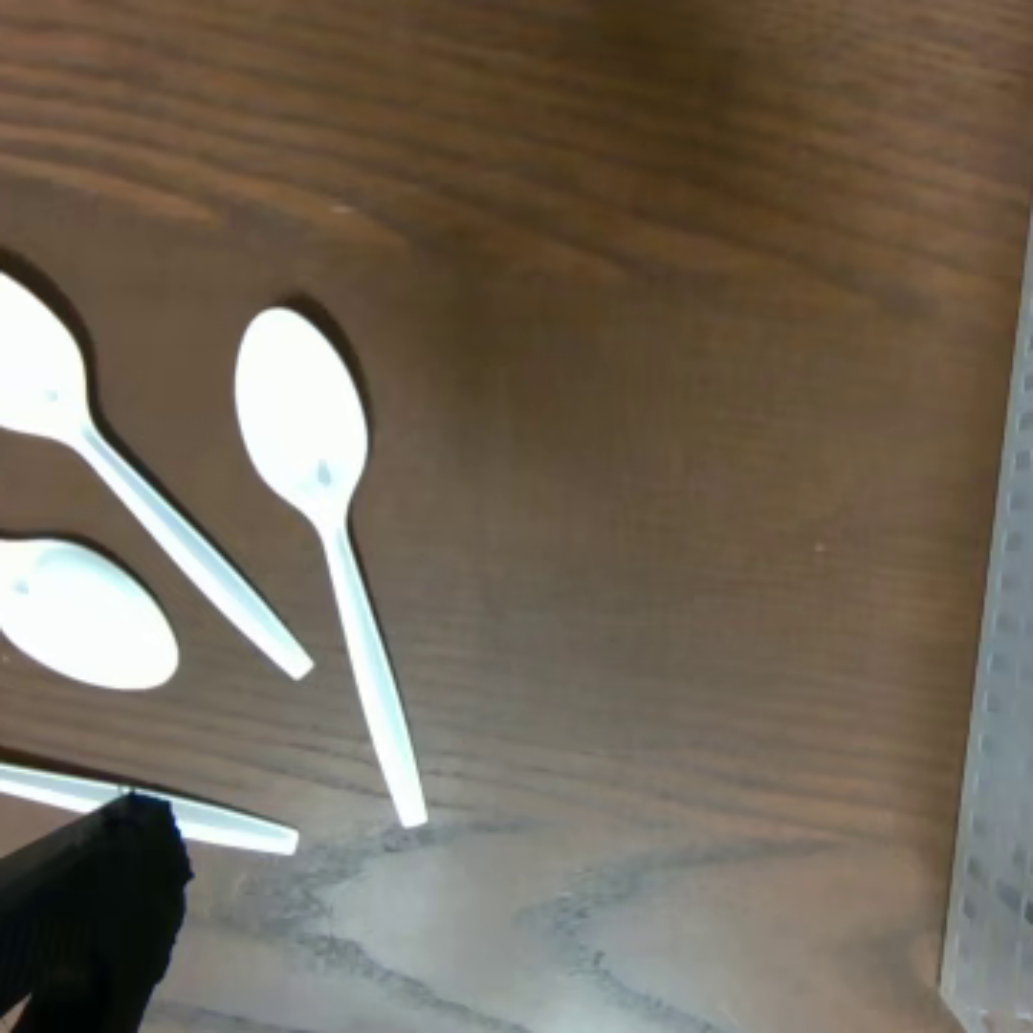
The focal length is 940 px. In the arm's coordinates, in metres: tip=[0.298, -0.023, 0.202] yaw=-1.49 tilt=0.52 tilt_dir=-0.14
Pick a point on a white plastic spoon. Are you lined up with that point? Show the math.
White plastic spoon: at (1, 348)
Where the gripper would land: (526, 651)
Gap right in the picture ≈ -0.163 m
Gap up in the picture ≈ 0.093 m
Picture right, in the arm's axes = (cos(yaw), sin(yaw)) = (cos(-1.49), sin(-1.49)) = (0.081, -0.997)
Picture up, in the arm's axes = (-sin(yaw), cos(yaw)) = (0.997, 0.081)
Move = gap right * picture right + gap up * picture up = -0.163 * (0.081, -0.997) + 0.093 * (0.997, 0.081) = (0.080, 0.170) m
Goal = tip + move = (0.298, -0.023) + (0.080, 0.170) = (0.378, 0.147) m
Length of the move = sqrt(0.080^2 + 0.170^2) = 0.188 m
Lined up (within 0.02 m)? 0.188 >= 0.02, so no
